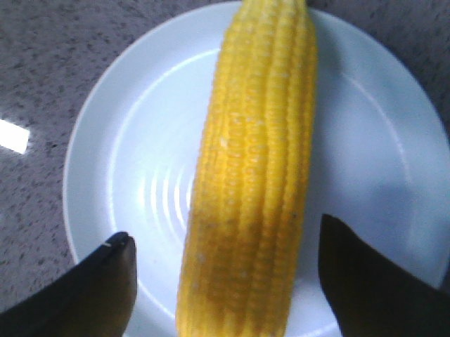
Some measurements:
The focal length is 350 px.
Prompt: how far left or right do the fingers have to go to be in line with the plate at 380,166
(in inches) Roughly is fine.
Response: right 3 in

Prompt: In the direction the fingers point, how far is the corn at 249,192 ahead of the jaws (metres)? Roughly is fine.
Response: 0.02 m

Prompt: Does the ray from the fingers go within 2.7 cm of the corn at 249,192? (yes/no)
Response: yes

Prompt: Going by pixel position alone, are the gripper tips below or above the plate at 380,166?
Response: below

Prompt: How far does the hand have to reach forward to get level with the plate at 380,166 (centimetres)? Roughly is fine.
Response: 5 cm

